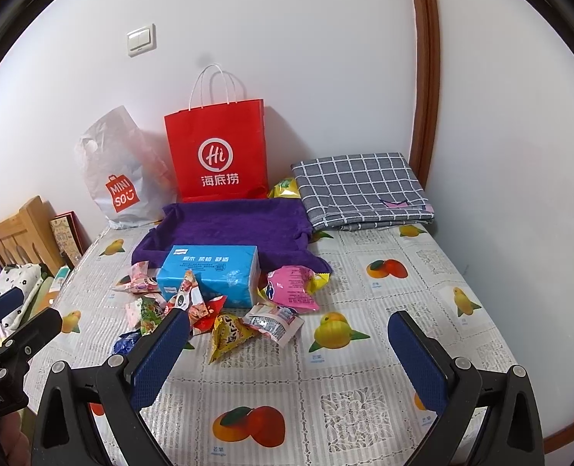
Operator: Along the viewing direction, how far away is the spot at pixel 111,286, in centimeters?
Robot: approximately 37.3 centimeters
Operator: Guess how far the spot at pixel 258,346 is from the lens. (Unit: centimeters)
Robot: approximately 28.8 centimeters
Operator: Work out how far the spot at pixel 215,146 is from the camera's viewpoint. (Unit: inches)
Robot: approximately 19.5 inches
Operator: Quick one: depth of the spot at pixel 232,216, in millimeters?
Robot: approximately 563 millimeters
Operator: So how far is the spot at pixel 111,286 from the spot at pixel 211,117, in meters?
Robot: approximately 0.416 meters
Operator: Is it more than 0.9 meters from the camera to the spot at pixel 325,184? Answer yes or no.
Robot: no
